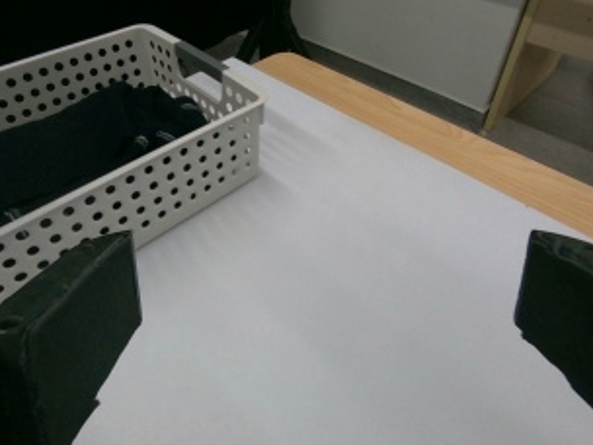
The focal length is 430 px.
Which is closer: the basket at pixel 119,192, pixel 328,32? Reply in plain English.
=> The basket at pixel 119,192 is closest.
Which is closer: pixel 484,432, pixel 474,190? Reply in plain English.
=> Pixel 484,432 is closest.
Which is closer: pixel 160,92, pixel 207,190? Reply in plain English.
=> Pixel 207,190 is closest.
